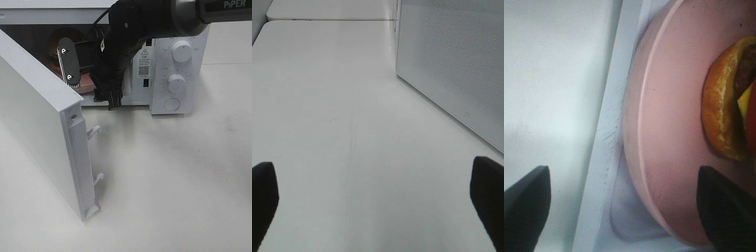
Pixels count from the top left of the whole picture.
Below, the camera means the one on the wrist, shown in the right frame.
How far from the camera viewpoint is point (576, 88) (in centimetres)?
21.2

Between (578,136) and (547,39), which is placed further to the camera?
(578,136)

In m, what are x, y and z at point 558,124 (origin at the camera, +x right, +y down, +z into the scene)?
(-0.057, -0.001, 0.208)

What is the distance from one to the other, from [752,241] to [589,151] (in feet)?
0.539

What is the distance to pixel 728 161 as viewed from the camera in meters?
0.246

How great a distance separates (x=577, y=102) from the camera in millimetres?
215

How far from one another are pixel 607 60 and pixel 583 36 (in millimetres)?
29

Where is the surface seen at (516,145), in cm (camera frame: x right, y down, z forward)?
(-8.3, 1.4, 19.2)

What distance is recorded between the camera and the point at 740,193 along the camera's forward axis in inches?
3.72

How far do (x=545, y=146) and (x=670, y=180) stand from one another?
101 millimetres

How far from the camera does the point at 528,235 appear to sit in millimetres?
94

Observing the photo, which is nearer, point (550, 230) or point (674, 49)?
point (674, 49)

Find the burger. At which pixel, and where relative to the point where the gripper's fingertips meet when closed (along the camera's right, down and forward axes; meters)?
(724, 105), offset (0.073, -0.042, 0.076)

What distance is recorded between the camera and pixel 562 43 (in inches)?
7.87

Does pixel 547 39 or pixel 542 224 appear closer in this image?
pixel 542 224

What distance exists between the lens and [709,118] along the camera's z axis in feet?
0.689

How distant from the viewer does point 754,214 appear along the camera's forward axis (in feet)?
0.266

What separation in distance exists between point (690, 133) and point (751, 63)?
7.0cm
